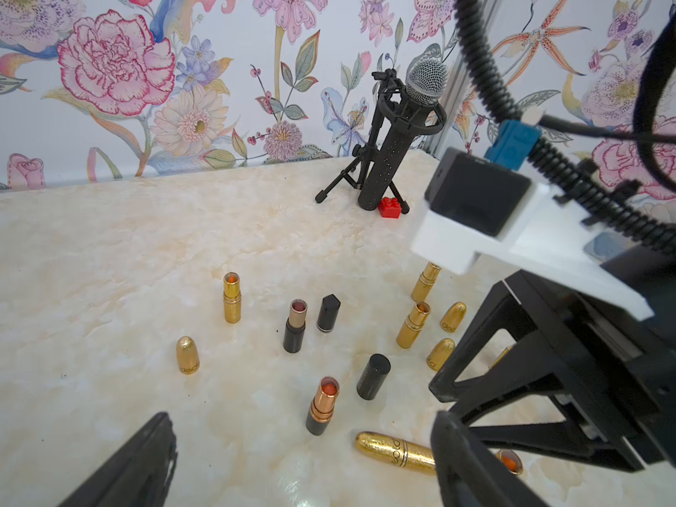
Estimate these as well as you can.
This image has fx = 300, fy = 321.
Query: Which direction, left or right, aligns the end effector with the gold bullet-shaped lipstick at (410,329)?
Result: right
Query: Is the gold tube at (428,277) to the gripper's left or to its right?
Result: right
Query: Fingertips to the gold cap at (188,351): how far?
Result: 210 mm
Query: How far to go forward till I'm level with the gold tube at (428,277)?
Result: 267 mm
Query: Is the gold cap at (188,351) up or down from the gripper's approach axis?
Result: down
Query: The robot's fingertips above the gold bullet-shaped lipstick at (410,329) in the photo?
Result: no
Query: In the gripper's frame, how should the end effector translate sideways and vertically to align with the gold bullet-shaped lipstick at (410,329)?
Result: 117 mm right, 124 mm down
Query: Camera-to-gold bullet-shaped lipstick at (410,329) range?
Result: 329 mm
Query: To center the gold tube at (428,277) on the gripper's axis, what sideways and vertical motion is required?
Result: 157 mm right, 101 mm down
